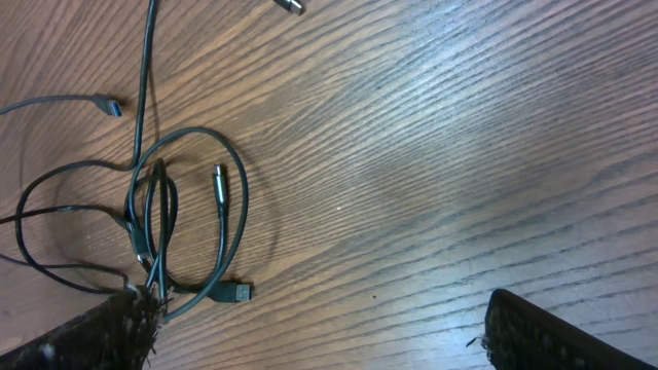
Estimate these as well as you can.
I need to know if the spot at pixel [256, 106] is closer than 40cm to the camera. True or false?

true

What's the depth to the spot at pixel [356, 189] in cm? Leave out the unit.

21.3

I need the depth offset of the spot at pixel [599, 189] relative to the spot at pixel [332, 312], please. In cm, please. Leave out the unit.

-7.9

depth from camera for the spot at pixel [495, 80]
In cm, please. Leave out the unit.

17.0

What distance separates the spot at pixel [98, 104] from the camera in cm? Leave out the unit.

28.9

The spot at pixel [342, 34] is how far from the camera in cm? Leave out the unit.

19.6

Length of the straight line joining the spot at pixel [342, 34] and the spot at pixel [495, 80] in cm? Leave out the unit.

8.8

